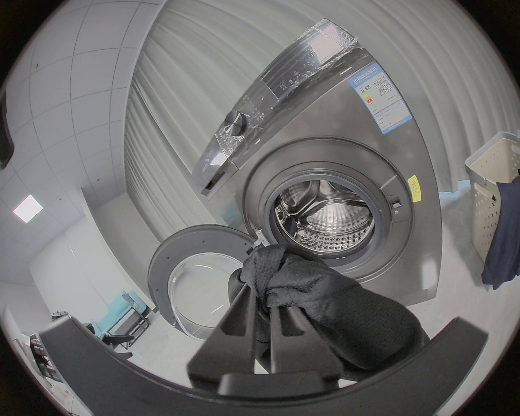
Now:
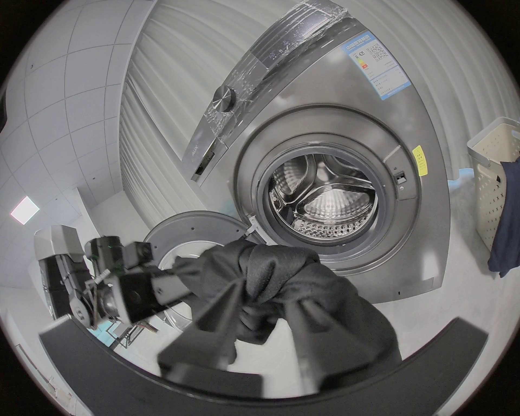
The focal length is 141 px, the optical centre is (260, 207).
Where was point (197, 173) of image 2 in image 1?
[206, 188]
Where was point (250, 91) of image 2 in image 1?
[261, 119]
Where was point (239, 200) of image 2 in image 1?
[246, 215]
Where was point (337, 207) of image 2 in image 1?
[338, 219]
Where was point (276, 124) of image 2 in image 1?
[284, 151]
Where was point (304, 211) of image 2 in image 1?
[306, 222]
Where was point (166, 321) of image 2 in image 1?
[176, 326]
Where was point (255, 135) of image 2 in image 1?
[264, 159]
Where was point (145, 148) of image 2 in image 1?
[151, 153]
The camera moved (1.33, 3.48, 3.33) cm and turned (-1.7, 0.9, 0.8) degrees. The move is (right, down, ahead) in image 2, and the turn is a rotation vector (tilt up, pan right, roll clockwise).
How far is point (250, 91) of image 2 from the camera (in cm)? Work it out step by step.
In image 1: (261, 119)
Lens distortion: too large to triangulate
Depth by eye ≈ 22.4 cm
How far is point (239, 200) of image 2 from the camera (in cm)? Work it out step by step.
In image 1: (246, 215)
Lens distortion: small
Without the rotation = (246, 215) rotated by (1.7, -0.9, -0.8) degrees = (244, 211)
Disparity in y = 211 − 200 = 11 px
Pixels from centre = 211 − 207 = 4 px
Depth = (focal length × move down − pixels from centre × move ahead) ÷ disparity = (141 × 3.48 − 4 × 3.33) ÷ 11 = (490.68 − 13.32) ÷ 11 = 477.36 ÷ 11 = 43.4 cm
